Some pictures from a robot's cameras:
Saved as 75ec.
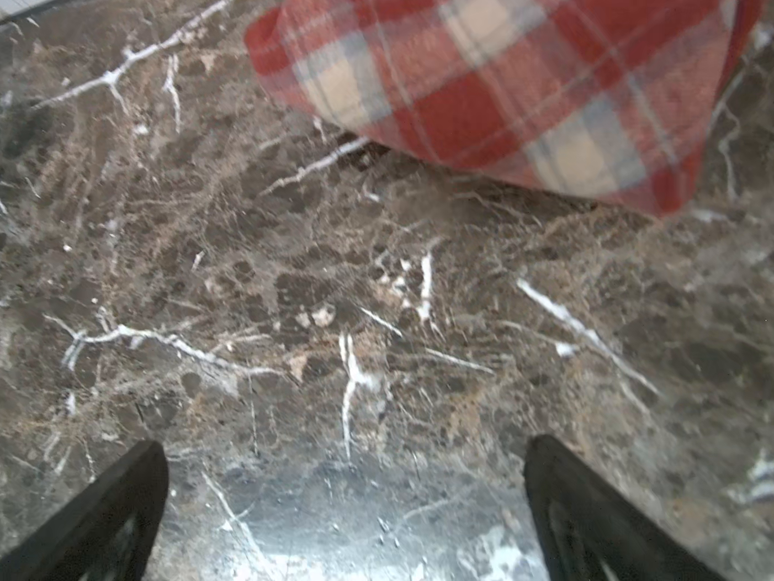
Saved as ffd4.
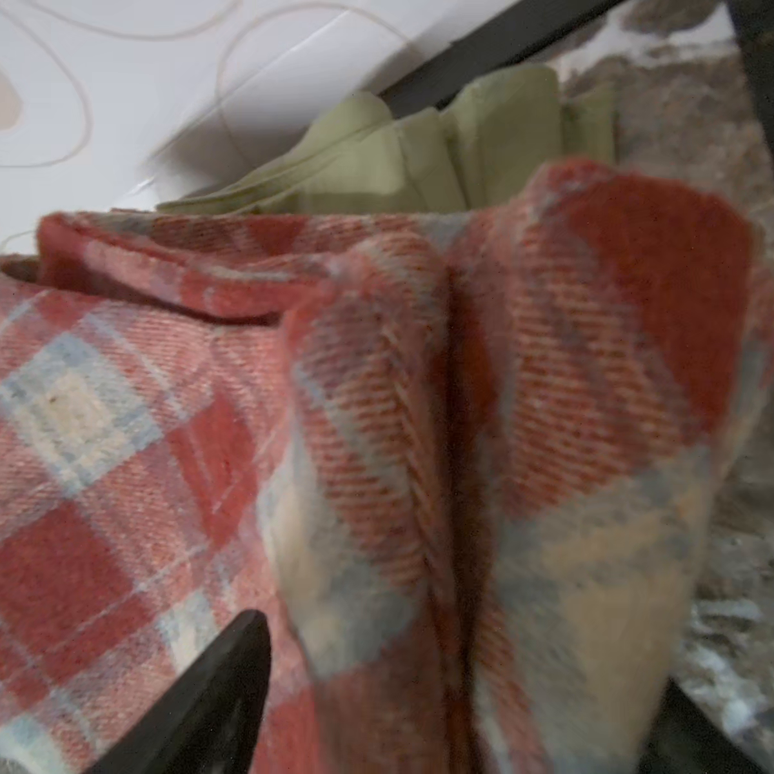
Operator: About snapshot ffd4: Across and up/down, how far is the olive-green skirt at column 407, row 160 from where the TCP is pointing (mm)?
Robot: 3 millimetres to the left, 85 millimetres up
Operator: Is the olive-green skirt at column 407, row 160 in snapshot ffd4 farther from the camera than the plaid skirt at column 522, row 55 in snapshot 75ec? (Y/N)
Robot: N
